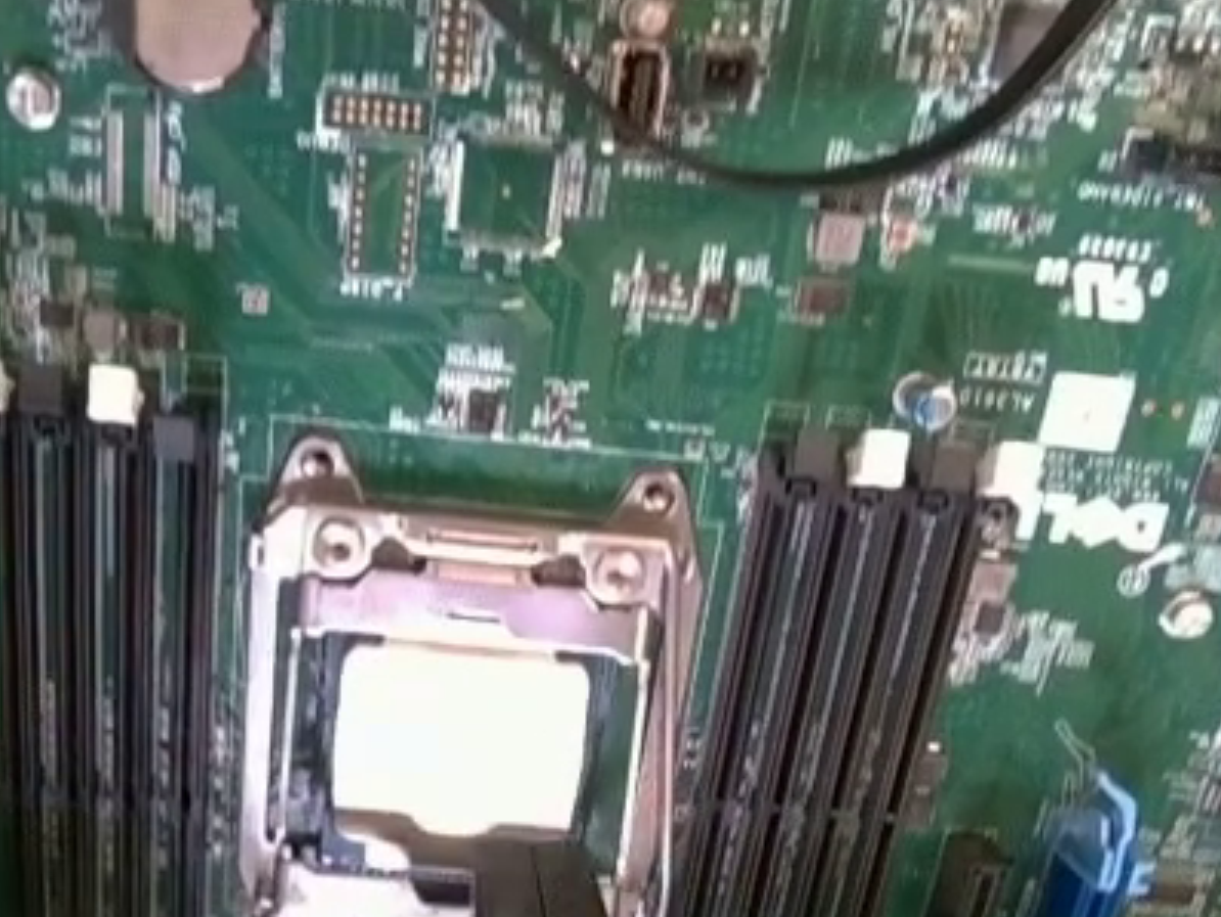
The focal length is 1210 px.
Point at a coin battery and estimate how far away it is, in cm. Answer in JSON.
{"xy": [197, 16], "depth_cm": 17.4}
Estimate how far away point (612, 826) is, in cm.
21.9
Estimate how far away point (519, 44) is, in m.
0.179
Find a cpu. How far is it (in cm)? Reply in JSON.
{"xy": [455, 728], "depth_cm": 20.8}
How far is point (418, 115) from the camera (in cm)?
18.3
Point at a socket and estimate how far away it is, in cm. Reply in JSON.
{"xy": [470, 532], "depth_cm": 19.9}
